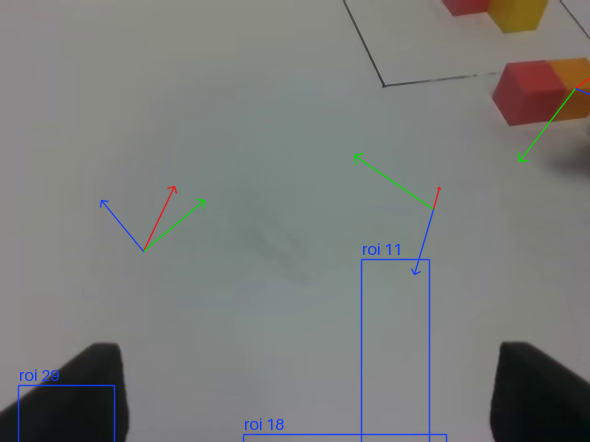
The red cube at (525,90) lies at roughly 428 mm from the camera.
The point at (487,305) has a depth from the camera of 357 mm.
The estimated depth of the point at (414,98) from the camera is 464 mm.
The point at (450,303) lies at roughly 355 mm from the camera.
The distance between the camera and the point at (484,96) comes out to 472 mm.
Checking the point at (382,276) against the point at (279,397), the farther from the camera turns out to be the point at (382,276).
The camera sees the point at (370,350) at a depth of 333 mm.
